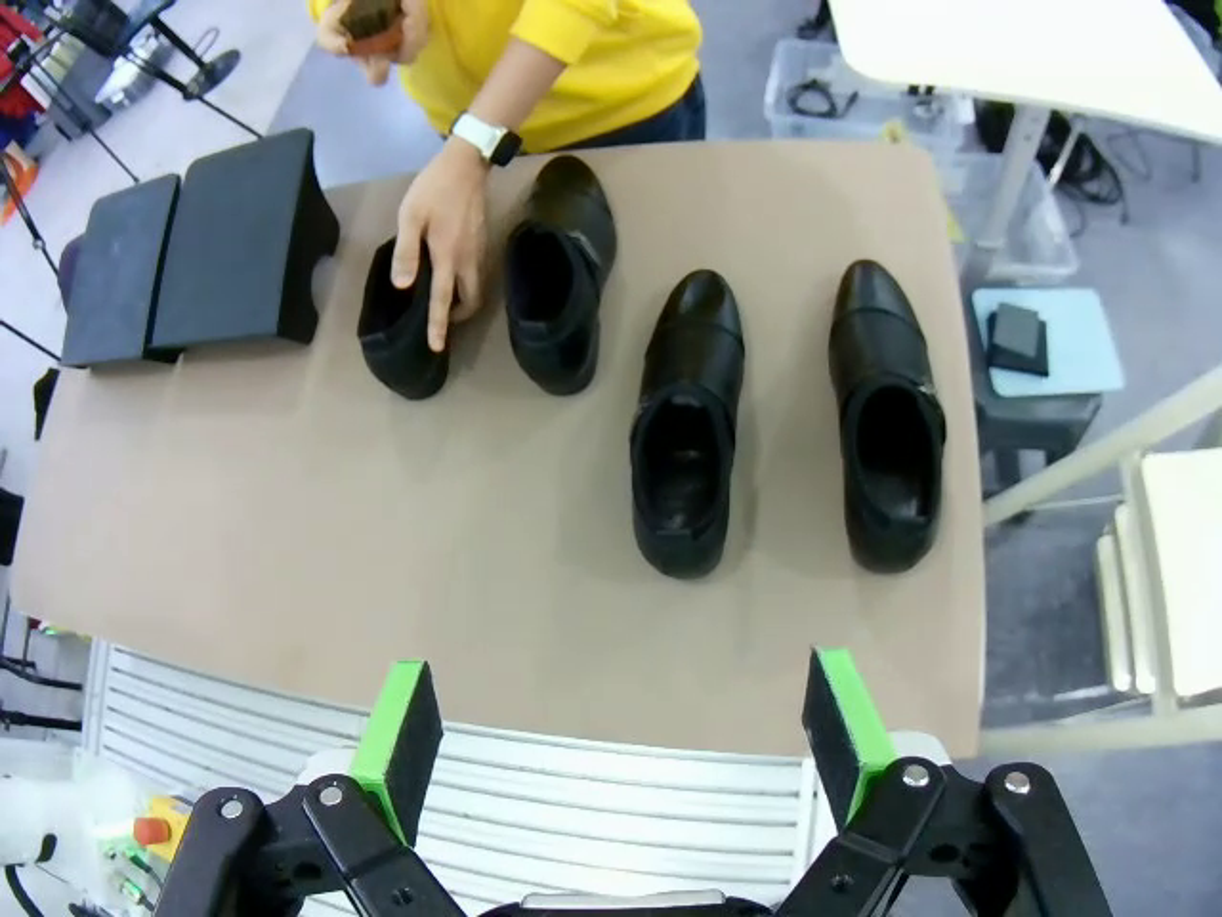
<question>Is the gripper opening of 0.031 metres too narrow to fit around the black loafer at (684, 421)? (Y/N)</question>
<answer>Y.</answer>
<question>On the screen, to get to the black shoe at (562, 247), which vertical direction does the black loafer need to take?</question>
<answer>Up.</answer>
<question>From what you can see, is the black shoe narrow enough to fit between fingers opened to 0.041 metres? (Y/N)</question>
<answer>N.</answer>
